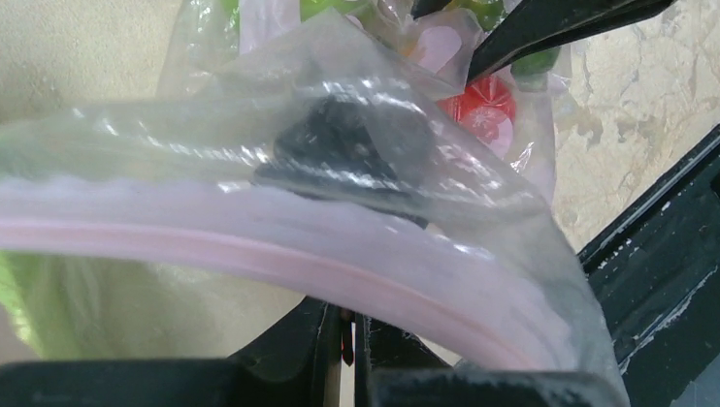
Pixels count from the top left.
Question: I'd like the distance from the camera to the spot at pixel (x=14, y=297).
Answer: 14 cm.

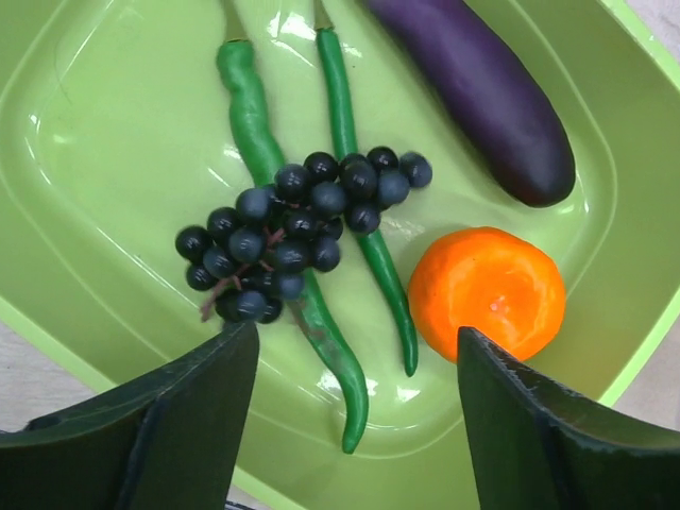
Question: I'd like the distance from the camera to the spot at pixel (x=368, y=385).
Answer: 28 cm.

